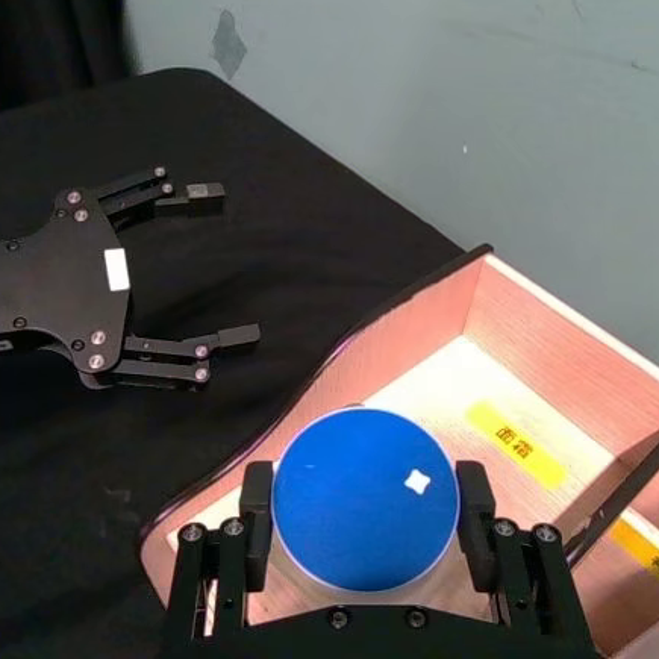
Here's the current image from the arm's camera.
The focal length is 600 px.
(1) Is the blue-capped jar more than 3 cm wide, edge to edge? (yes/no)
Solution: Yes.
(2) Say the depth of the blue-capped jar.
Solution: 14.7 cm.
